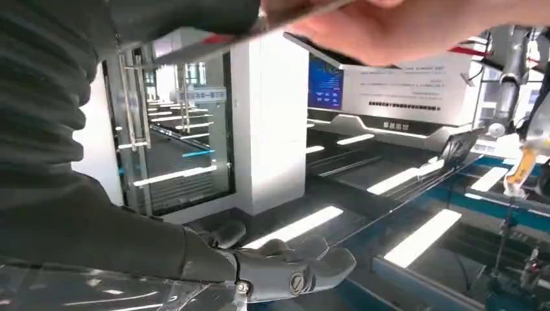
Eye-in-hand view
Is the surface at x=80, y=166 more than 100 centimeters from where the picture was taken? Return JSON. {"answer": true}
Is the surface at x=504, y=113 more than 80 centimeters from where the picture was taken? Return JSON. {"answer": true}
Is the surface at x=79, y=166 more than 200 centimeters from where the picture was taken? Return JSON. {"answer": true}
